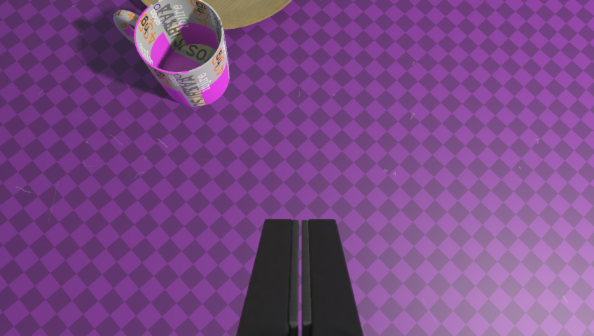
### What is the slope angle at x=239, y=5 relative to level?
1°

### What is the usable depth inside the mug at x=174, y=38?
6.8 cm

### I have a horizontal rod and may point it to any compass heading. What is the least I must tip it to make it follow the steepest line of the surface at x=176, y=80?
89°

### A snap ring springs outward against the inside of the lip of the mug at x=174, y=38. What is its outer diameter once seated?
6.8 cm

